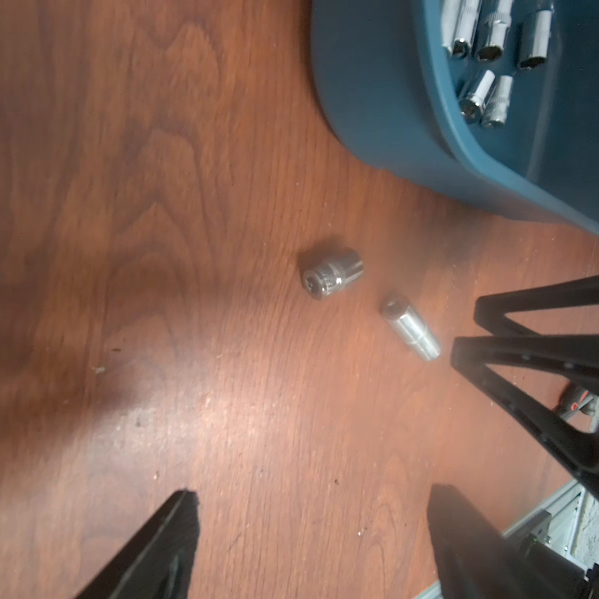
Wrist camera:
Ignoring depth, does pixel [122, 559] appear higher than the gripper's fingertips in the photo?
no

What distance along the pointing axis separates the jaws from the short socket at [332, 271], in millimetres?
76

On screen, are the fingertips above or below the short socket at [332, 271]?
below

